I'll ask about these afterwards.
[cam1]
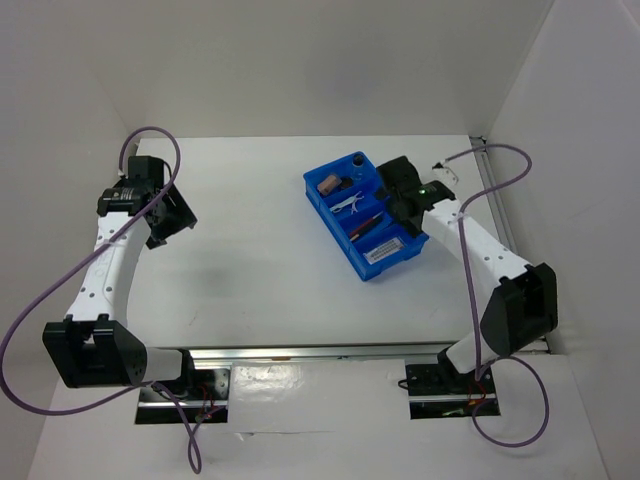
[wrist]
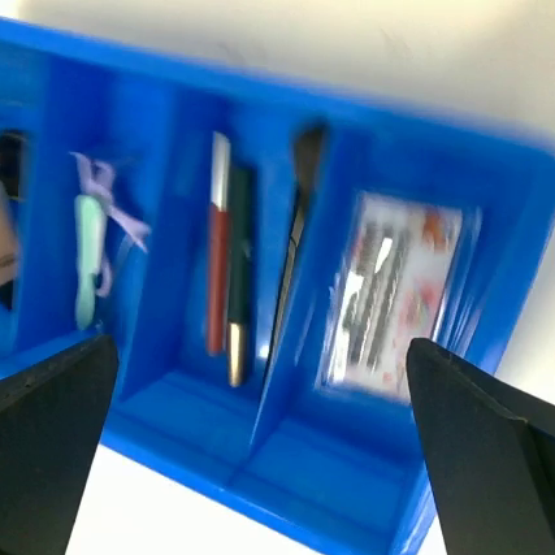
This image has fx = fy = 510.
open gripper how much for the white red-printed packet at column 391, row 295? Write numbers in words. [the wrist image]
six centimetres

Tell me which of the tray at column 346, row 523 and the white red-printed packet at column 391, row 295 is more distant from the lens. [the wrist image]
the white red-printed packet

